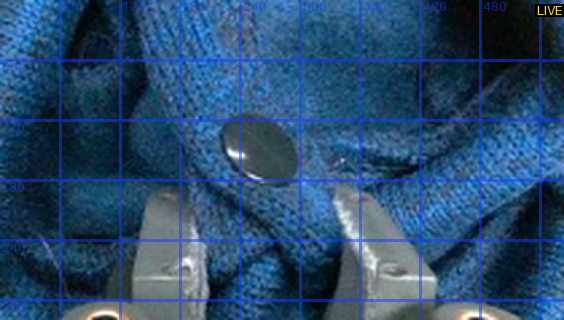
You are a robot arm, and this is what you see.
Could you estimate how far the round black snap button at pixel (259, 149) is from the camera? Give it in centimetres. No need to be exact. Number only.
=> 9
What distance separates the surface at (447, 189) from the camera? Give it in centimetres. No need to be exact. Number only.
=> 10
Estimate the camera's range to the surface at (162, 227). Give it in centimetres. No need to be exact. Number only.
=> 9
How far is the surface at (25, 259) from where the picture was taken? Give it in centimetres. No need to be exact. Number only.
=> 9
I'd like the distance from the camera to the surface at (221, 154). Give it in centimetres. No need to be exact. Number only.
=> 9
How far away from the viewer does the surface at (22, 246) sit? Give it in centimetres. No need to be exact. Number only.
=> 9
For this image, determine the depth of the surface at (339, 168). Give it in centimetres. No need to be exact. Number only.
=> 11
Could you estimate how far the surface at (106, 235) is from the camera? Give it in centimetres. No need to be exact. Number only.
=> 11
